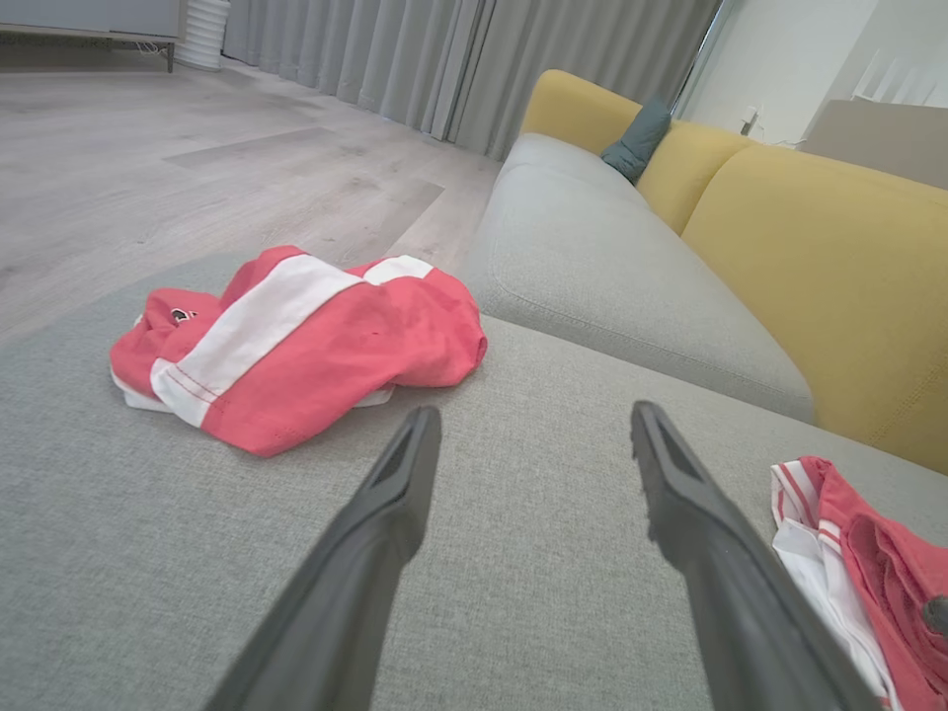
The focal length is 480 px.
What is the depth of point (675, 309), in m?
0.720
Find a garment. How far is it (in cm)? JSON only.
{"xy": [258, 361], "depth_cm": 24.6}
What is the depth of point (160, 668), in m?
0.152
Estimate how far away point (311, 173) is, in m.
1.783
